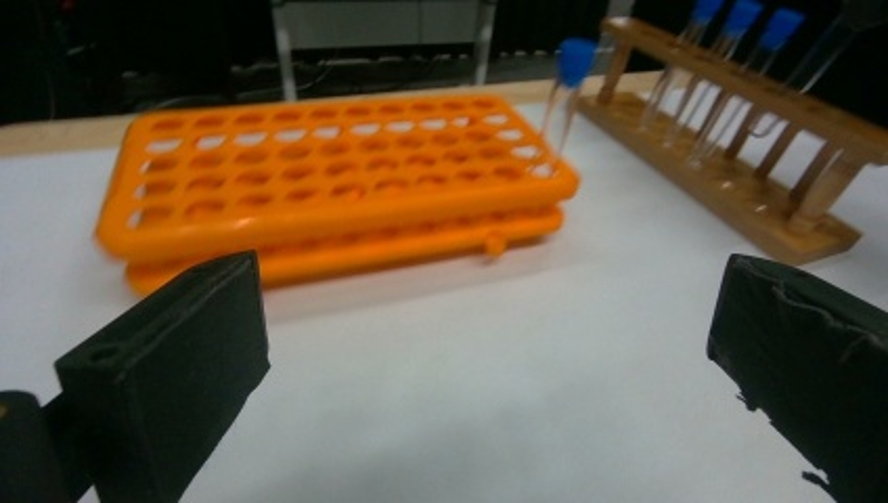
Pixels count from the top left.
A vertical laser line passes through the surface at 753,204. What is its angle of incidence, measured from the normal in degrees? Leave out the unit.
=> 3
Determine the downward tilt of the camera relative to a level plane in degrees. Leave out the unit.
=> 41
